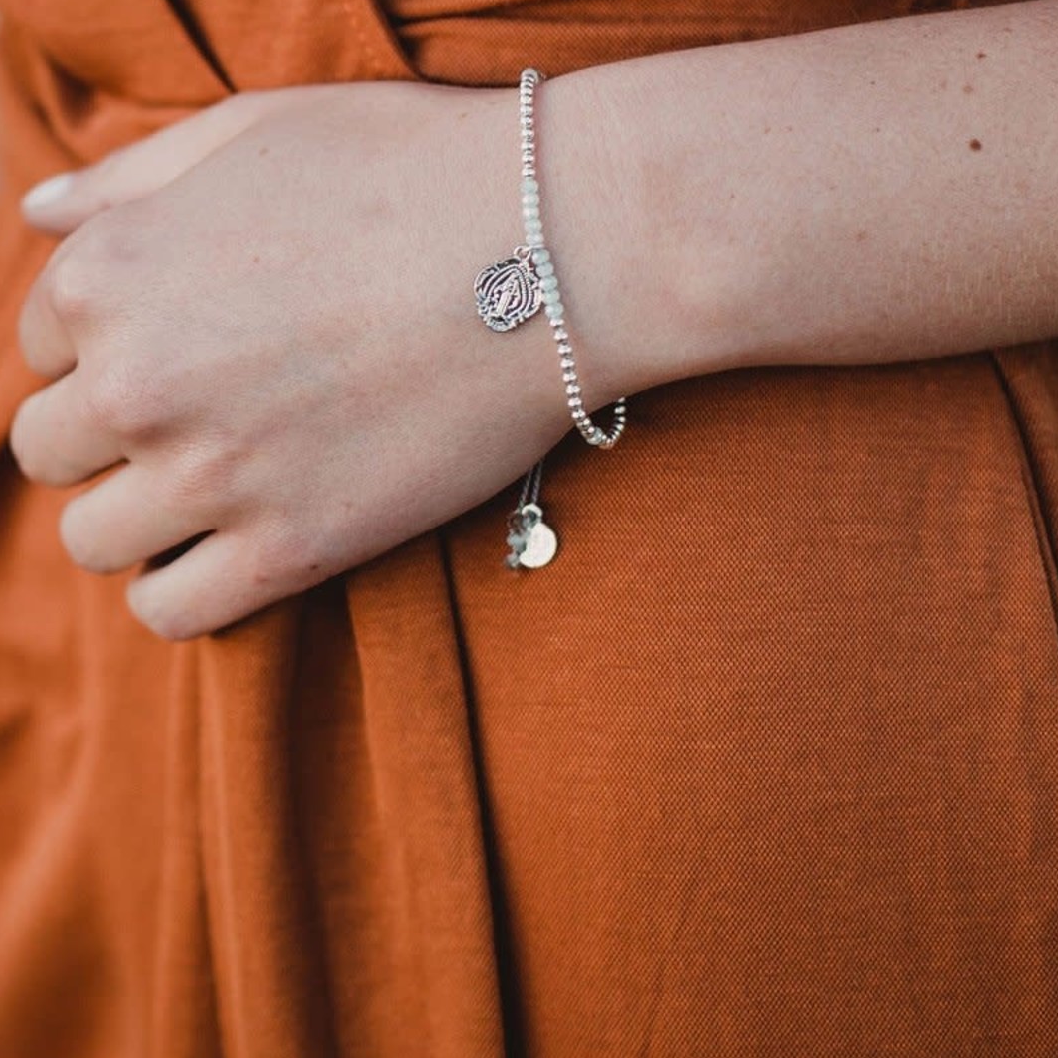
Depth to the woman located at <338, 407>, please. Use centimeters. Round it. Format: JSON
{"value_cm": 39}
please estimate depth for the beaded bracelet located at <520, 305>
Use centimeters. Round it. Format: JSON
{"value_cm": 38}
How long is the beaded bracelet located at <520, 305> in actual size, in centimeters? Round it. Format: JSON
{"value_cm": 8}
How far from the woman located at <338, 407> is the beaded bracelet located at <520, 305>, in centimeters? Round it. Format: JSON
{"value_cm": 4}
